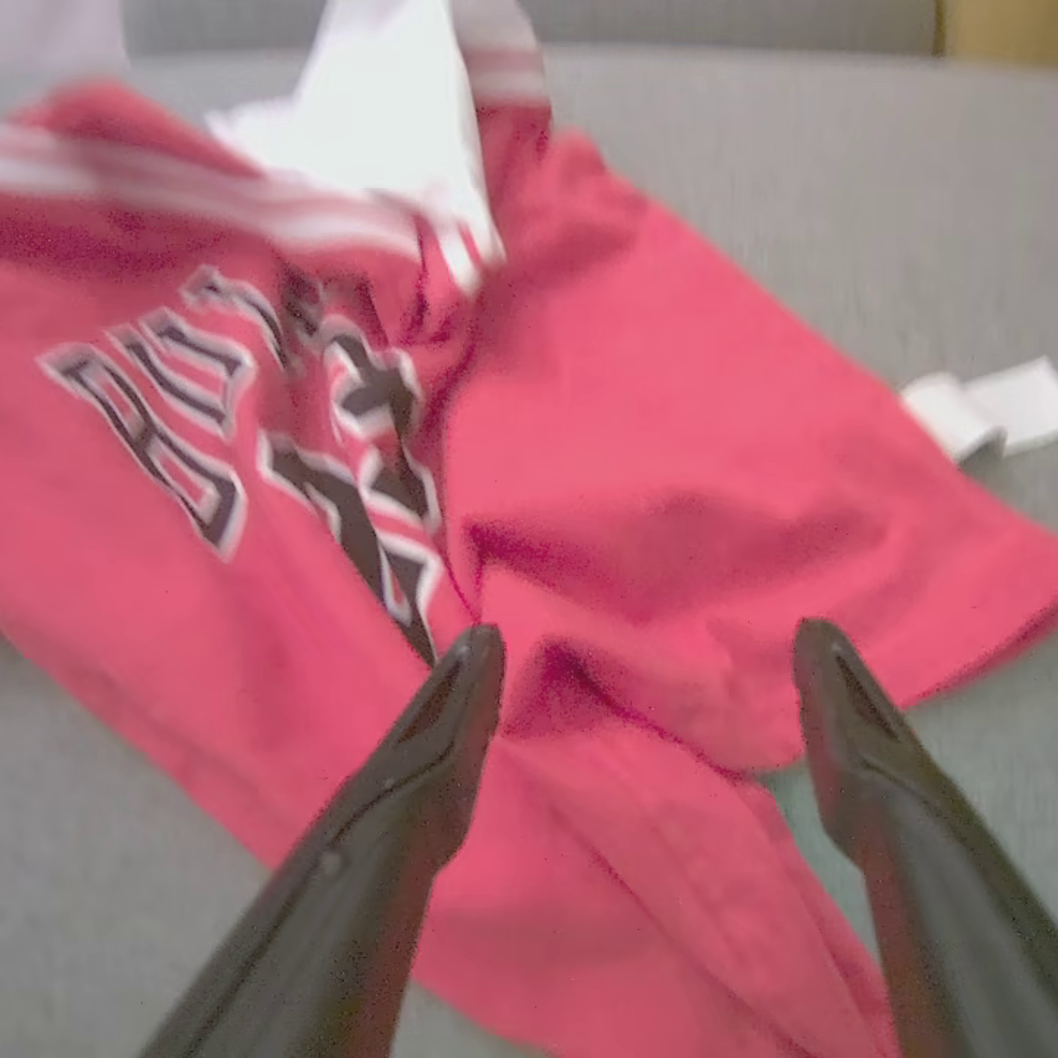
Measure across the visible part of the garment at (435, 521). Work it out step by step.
Actual span ≈ 23.4 cm
Edges: (239, 838), (640, 193)
Span in pixels = √((640 − 239)² + (838 − 193)²) = 759 px
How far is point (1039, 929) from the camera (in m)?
0.061
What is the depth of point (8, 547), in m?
0.173
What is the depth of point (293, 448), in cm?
19.6
